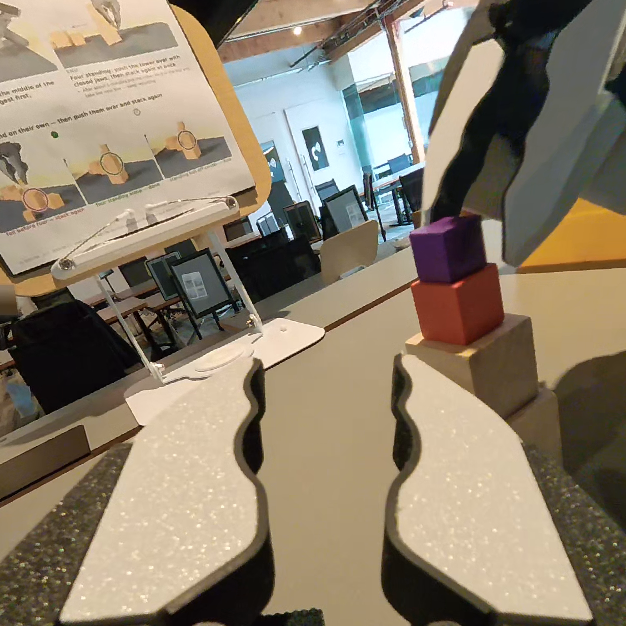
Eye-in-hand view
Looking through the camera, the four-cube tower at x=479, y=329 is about 7.1 in away.
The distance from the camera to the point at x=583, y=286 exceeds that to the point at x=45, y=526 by 13.5 in.
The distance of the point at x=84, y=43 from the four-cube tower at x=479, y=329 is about 21.4 in.
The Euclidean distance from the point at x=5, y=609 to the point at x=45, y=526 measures 0.6 in.
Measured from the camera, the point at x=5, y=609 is 2.2 in away.
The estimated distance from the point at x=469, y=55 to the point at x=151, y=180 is 16.0 in.
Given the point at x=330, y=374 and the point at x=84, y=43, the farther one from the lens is the point at x=84, y=43.
